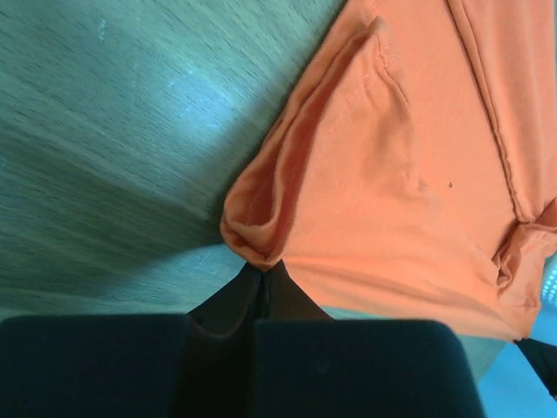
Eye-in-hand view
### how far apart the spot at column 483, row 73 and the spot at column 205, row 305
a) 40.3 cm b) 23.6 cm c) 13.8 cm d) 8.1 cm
b)

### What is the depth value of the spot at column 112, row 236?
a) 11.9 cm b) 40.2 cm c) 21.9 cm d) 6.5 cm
a)

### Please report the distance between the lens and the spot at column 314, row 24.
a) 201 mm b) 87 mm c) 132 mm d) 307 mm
c)

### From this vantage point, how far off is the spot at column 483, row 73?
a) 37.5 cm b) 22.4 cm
b)

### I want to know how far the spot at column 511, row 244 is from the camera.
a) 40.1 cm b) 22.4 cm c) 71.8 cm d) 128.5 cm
a)

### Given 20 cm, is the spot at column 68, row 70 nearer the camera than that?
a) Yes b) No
a)

